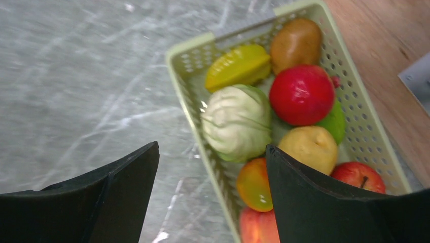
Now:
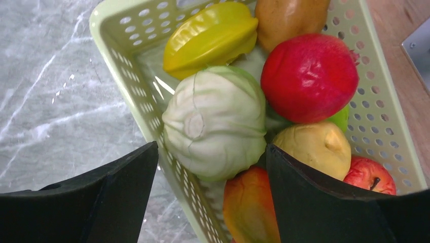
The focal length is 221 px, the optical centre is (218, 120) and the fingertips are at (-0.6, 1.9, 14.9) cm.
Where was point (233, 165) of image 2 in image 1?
[244, 146]
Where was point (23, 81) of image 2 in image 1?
[119, 90]
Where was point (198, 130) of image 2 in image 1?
[221, 119]
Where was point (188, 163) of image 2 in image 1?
[214, 143]
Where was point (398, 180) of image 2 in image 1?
[387, 182]
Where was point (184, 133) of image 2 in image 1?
[213, 122]
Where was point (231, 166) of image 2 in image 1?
[243, 147]
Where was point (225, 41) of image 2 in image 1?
[246, 69]
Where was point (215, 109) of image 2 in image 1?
[232, 107]
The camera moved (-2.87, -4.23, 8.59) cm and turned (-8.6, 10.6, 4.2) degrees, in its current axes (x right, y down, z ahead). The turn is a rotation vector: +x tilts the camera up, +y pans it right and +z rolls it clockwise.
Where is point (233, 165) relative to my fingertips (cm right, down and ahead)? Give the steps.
In image 1: (244, 146)
Lens distortion: small
Without the rotation = (244, 146) rotated by (8.6, -10.6, -4.2) degrees = (203, 112)
Shift in y = 112 - 165 = -53 px
Pixels from centre = 112 - 120 = -8 px
Depth = (focal length · move down - pixels from centre · move ahead) / shift = (221 · (-4.23) - (-8) · 8.59) / (-53) = (-934.83 - (-68.72)) / (-53) = -866.11 / (-53) = 16.3 cm
Right of the camera = (x - centre x) · depth / focal length = (233 - 218) · 16.3 / 221 = 1.1 cm
Down from the camera = (y - centre y) · depth / focal length = (165 - 120) · 16.3 / 221 = 3.3 cm
Offset = (right, down, depth) - fingertips = (1.1, 3.3, 16.3) - (-0.6, 1.9, 14.9) = (1.7, 1.4, 1.4) cm
Between the fingers? no
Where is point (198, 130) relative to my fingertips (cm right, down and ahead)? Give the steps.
In image 1: (221, 119)
Lens distortion: small
Without the rotation = (221, 119) rotated by (8.6, -10.6, -4.2) degrees = (178, 87)
Shift in y = 87 - 130 = -43 px
Pixels from centre = 87 - 120 = -33 px
Depth = (focal length · move down - pixels from centre · move ahead) / shift = (221 · (-4.23) - (-33) · 8.59) / (-43) = (-934.83 - (-283.47)) / (-43) = -651.36 / (-43) = 15.1 cm
Right of the camera = (x - centre x) · depth / focal length = (198 - 218) · 15.1 / 221 = -1.4 cm
Down from the camera = (y - centre y) · depth / focal length = (130 - 120) · 15.1 / 221 = 0.7 cm
Offset = (right, down, depth) - fingertips = (-1.4, 0.7, 15.1) - (-0.6, 1.9, 14.9) = (-0.8, -1.2, 0.2) cm
Between the fingers? maybe
